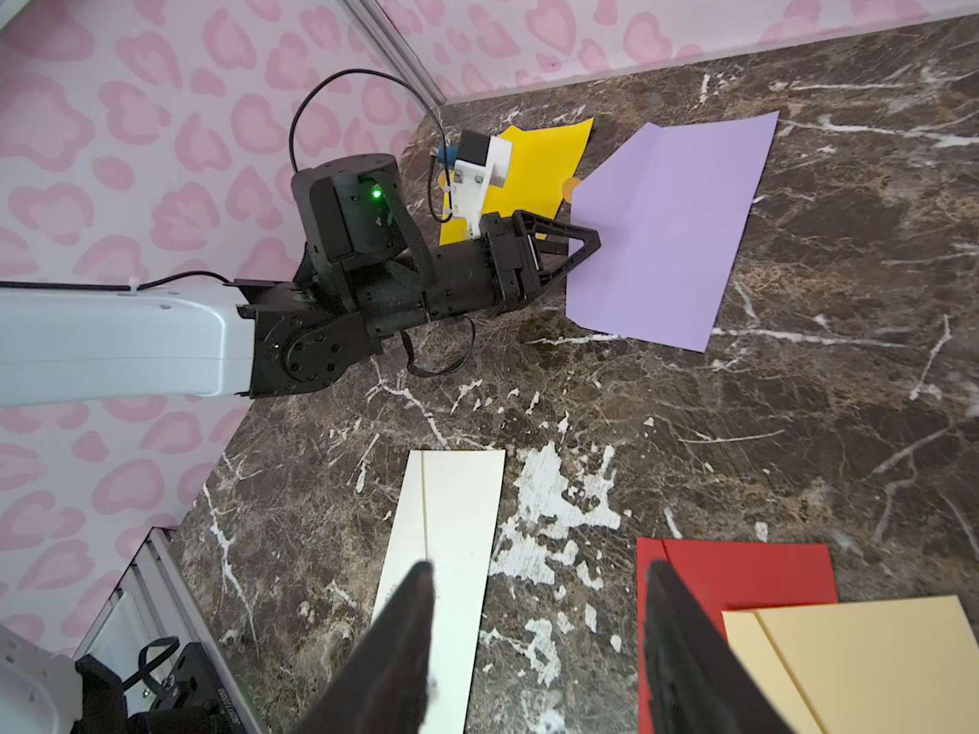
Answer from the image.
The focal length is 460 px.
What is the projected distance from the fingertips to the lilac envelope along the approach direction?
Estimated 369 mm.
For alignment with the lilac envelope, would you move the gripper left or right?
Looks like right.
